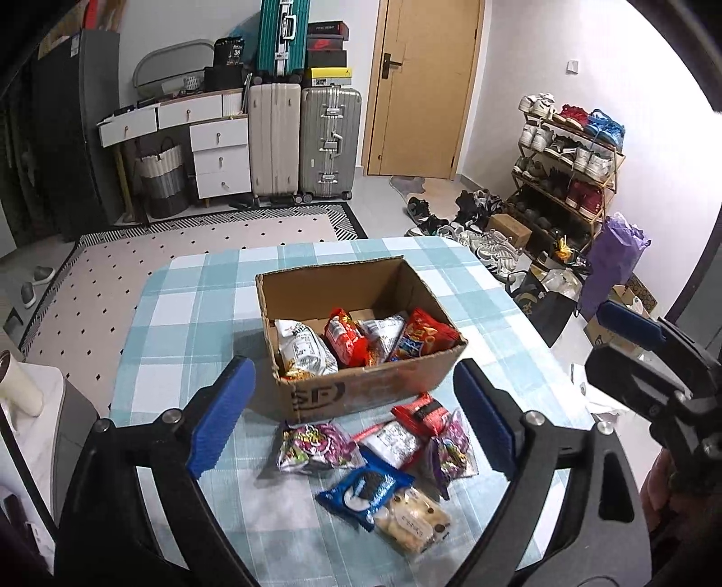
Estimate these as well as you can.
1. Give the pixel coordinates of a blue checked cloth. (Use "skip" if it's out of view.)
x=190, y=316
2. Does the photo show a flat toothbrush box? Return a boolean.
False
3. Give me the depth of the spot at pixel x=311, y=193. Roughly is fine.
Roughly 77 inches.
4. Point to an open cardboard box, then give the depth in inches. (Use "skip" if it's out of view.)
x=375, y=389, 13 inches
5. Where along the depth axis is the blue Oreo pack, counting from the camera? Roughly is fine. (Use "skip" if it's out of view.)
Its depth is about 10 inches.
